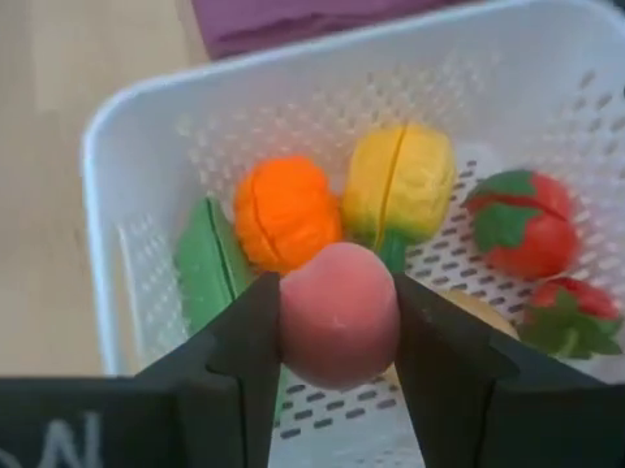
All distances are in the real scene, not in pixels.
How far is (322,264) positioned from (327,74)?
0.305ft

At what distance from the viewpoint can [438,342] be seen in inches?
2.98

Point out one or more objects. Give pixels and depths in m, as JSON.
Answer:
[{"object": "pink round fruit", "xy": [339, 371], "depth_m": 0.095}, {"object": "green cucumber", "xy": [206, 265], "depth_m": 0.175}]

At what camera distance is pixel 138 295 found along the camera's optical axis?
0.132 meters

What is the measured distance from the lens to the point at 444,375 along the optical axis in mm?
73

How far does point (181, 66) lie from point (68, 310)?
15.7cm

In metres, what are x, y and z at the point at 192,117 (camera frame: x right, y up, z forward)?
(-0.047, 0.046, 0.162)

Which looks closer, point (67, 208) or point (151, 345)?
point (151, 345)

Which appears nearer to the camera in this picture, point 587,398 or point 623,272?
point 587,398

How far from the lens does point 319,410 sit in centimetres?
18.7

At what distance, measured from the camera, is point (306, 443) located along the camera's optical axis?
0.180m

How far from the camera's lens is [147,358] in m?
0.126

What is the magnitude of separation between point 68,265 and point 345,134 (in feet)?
0.509

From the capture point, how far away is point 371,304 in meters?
0.097

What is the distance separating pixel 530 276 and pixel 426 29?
0.369ft

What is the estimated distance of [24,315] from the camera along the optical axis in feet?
0.654

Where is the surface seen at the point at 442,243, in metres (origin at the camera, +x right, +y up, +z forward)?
(0.064, -0.005, 0.214)

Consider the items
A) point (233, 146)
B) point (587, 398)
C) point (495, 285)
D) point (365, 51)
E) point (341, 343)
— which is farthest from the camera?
point (495, 285)
